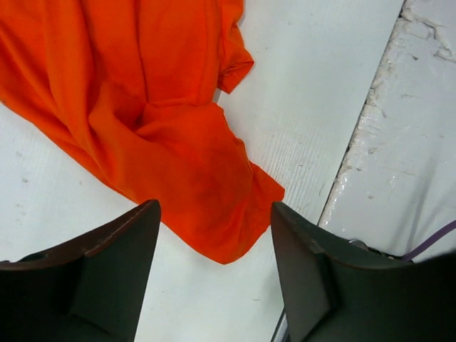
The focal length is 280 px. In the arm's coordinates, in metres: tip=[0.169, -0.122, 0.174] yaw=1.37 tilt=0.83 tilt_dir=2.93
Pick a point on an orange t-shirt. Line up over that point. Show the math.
Orange t-shirt: pixel (116, 78)
Going straight down, the gripper lands at: (219, 185)
Error right in the image ≈ -0.107 m
Error up in the image ≈ 0.110 m
Image right, in the arm's axes = (cos(yaw), sin(yaw)) = (cos(1.37), sin(1.37)) = (0.199, 0.980)
Image up, in the arm's axes = (-sin(yaw), cos(yaw)) = (-0.980, 0.199)
Move = error right × image right + error up × image up = -0.107 × (0.199, 0.980) + 0.110 × (-0.980, 0.199) = (-0.129, -0.083) m
New position = tip + move = (0.169, -0.122) + (-0.129, -0.083) = (0.040, -0.205) m
Length of the move = √((-0.129)² + (-0.083)²) = 0.153 m
Lined up before moving (within 0.02 m)? 0.153 ≥ 0.02, so no
